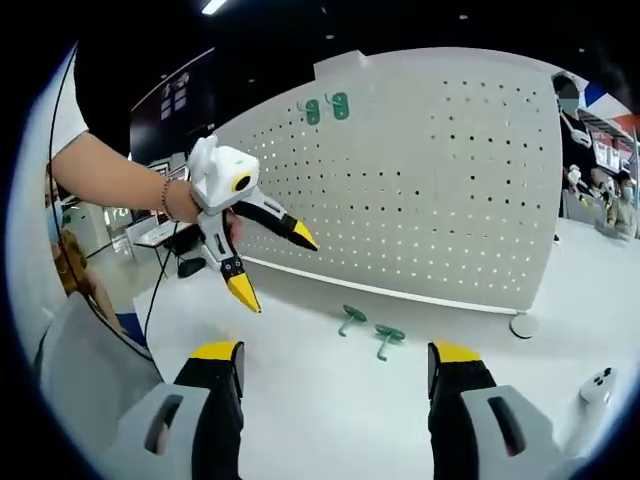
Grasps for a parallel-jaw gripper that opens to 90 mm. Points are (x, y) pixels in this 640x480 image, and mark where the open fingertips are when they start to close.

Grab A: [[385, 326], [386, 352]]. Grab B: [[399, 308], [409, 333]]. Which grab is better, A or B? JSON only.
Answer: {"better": "A", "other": "misses"}

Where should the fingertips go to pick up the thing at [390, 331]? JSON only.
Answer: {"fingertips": [[384, 323], [395, 352]]}

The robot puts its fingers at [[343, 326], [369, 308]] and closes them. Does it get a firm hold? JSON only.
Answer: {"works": true}

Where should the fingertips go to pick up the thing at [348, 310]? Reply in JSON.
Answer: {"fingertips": [[349, 325], [366, 310]]}

